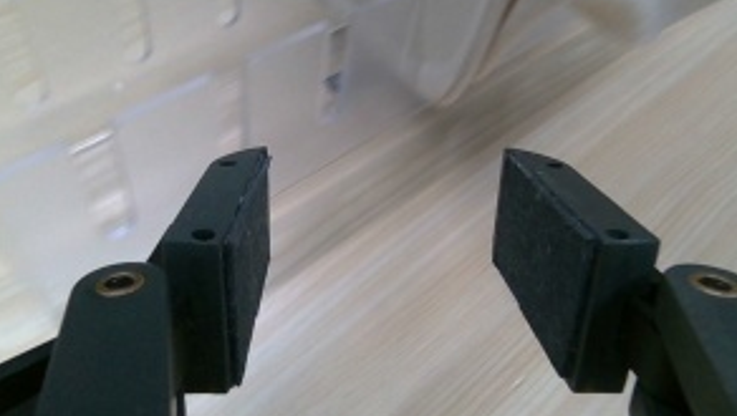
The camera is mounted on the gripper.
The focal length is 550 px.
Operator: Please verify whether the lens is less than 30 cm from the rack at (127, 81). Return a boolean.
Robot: True
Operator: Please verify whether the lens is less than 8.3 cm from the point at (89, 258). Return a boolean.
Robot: False
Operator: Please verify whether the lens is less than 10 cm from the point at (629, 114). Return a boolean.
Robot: False
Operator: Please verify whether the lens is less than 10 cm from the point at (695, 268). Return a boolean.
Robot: True
